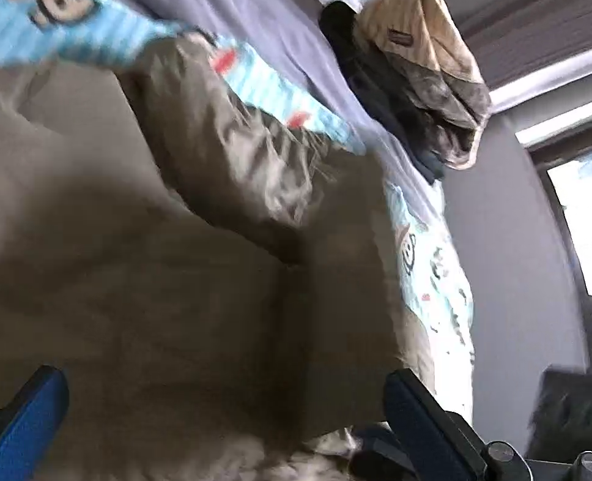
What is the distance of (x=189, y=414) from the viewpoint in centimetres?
15.7

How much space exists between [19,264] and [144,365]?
0.070 m

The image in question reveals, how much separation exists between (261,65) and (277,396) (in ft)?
1.058

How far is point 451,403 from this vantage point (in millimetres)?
566

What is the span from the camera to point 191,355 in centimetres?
16.9

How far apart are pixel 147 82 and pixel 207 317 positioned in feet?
0.468

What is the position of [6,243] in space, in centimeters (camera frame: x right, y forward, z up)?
(-10.7, 11.0, 0.0)

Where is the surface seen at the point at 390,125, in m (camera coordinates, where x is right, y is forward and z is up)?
(0.193, 0.710, 0.225)

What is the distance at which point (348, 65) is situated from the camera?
60.3 centimetres

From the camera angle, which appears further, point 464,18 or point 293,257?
point 464,18

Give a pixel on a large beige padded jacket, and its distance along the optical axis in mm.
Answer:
(35,241), 120 mm

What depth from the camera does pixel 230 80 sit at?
331mm

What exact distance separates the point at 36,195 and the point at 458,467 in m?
0.165

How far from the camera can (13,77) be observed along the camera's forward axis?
13.7 centimetres

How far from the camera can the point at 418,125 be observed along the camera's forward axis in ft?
2.369

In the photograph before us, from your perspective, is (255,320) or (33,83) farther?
(255,320)

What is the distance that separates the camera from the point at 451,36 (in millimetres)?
582

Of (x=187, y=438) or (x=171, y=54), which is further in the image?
(x=171, y=54)
